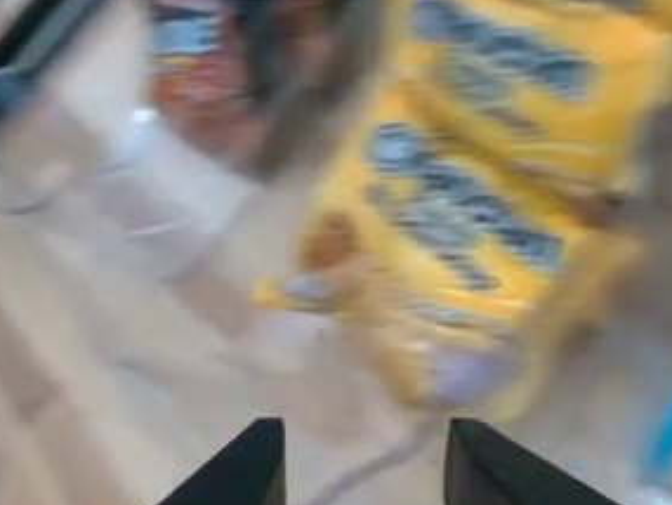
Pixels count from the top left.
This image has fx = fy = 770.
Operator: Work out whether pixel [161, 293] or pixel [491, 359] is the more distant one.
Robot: Pixel [161, 293]
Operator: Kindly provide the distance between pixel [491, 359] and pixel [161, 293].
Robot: Around 0.241 m
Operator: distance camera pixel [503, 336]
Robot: Around 0.291 m
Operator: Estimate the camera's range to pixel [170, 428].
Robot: Around 0.410 m
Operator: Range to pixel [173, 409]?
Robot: Around 0.416 m
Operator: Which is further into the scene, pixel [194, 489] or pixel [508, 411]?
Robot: Pixel [508, 411]
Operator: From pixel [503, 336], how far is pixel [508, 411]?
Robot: Around 0.031 m
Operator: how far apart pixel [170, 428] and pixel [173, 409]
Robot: Around 0.011 m
